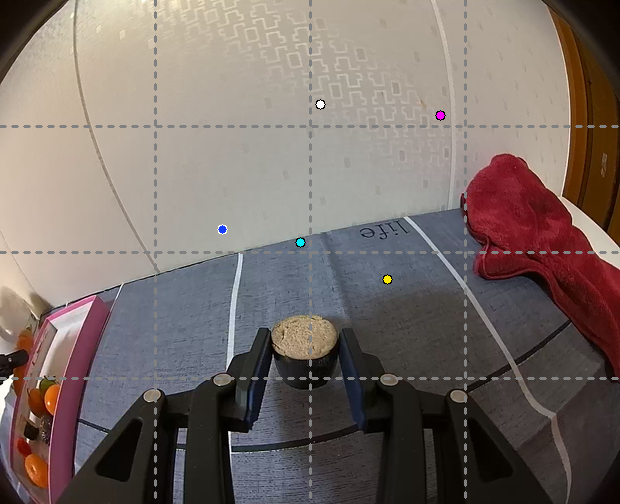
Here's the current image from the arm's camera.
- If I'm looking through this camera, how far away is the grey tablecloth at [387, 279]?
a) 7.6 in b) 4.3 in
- a
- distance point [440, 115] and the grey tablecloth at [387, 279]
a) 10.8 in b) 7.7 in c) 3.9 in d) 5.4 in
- b
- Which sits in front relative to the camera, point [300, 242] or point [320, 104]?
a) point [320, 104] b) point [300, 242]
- a
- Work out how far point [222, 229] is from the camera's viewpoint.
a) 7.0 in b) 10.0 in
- b
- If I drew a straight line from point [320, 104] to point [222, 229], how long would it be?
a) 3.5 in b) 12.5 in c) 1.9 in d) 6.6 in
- d
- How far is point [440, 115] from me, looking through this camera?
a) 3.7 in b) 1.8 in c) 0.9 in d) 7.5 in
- d
